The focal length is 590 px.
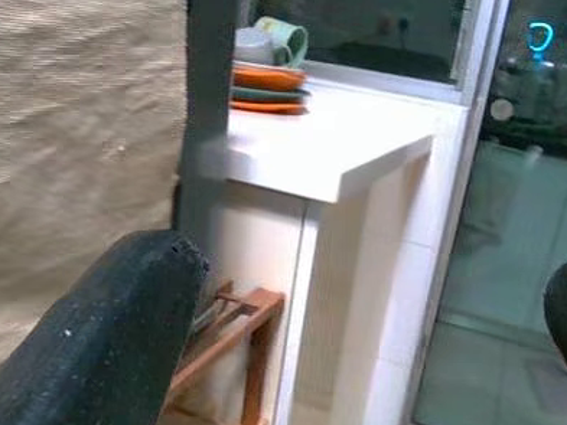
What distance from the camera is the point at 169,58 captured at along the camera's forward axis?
1.289ft

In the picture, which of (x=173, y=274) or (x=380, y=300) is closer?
(x=173, y=274)

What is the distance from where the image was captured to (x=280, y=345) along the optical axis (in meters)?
0.682

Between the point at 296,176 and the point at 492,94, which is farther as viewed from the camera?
the point at 492,94

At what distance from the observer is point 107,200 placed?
36.7 cm

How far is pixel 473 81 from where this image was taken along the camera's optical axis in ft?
3.220

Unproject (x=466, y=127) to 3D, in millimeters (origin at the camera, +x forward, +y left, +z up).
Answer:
(1013, -326, 152)

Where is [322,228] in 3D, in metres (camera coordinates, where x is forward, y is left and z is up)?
(0.647, -0.043, -0.018)

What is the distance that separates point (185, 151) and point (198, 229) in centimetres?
7.7

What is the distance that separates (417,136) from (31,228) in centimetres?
73.0

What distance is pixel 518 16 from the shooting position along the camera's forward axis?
3.408ft

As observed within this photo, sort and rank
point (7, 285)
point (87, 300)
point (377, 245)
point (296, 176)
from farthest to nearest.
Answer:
point (377, 245)
point (296, 176)
point (7, 285)
point (87, 300)

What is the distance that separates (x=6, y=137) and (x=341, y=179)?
1.196ft

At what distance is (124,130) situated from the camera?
366mm

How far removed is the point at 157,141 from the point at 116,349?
344 mm

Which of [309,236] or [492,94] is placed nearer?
[309,236]

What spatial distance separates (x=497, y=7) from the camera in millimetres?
953

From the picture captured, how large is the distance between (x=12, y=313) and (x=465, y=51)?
87.5 centimetres

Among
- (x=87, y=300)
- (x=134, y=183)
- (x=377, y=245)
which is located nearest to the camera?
(x=87, y=300)

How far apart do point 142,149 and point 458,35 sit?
78.3cm

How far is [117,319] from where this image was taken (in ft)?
0.231

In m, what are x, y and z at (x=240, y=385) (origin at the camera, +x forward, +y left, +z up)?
(0.698, 0.052, -0.208)

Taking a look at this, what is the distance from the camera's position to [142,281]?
3.08 inches
